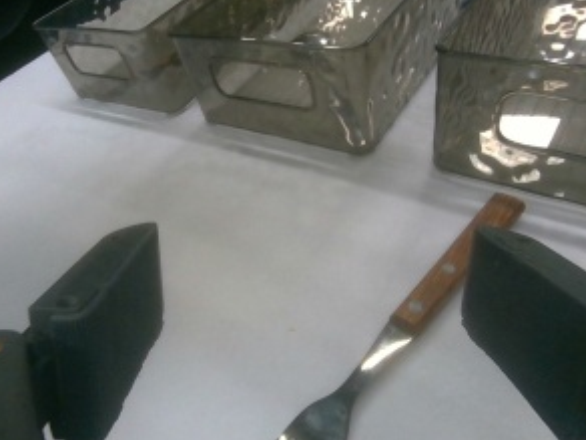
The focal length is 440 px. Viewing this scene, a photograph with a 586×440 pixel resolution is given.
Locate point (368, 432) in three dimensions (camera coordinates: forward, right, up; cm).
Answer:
(17.6, 3.0, -8.5)

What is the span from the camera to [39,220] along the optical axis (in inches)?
12.33

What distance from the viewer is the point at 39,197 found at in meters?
0.332

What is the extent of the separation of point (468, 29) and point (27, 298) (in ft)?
0.993

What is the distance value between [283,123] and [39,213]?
7.69 inches

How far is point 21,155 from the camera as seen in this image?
382 millimetres

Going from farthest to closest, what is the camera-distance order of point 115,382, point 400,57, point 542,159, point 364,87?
point 400,57, point 364,87, point 542,159, point 115,382

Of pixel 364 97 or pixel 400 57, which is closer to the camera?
pixel 364 97

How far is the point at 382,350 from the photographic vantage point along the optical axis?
0.198 metres

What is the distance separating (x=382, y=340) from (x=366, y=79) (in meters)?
0.144

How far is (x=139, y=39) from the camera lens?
0.325 m

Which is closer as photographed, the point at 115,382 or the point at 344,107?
the point at 115,382

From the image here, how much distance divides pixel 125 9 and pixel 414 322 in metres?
0.454

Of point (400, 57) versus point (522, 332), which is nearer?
point (522, 332)

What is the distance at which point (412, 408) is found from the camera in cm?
18.0

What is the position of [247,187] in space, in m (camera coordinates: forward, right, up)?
(0.292, -0.031, 0.022)

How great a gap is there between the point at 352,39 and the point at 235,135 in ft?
0.513

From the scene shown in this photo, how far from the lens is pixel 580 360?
0.070 metres

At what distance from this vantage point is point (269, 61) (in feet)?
0.886

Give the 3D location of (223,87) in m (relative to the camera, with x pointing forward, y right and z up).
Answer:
(0.315, -0.051, 0.096)

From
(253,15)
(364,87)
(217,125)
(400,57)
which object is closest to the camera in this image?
(364,87)

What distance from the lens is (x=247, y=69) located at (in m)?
0.296

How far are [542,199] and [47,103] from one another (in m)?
0.458
